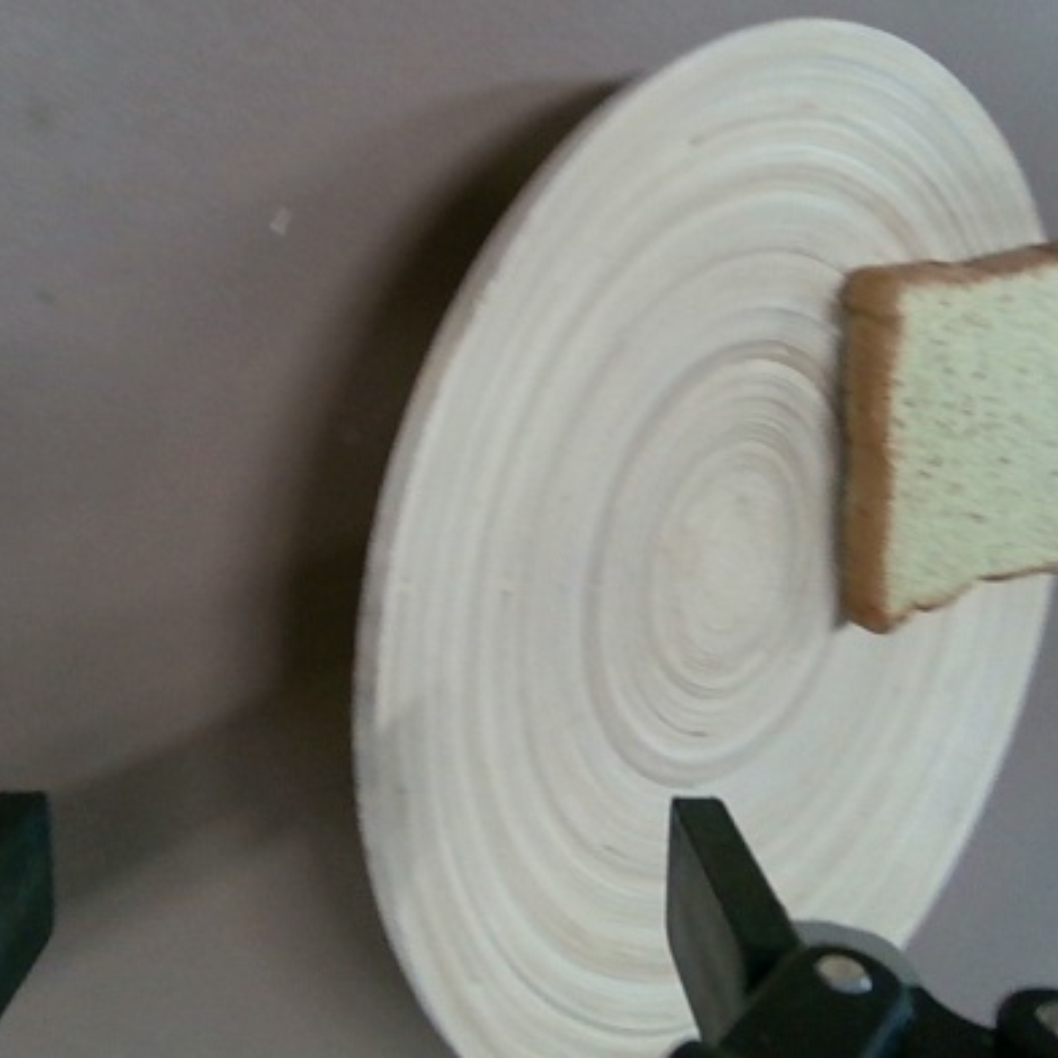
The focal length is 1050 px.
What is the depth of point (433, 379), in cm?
19.3
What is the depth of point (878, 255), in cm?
31.2
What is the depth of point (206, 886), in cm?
22.4
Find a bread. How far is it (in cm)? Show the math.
Position in the image: (1018, 384)
Endpoints: (1022, 249), (1022, 573)
Size in pixels = 573 − 249 = 324 px
Actual size ≈ 10.7 cm
Distance from the camera = focal length × actual size / size in pixels = 1050 × 10.7 / 324 = 34.7 cm
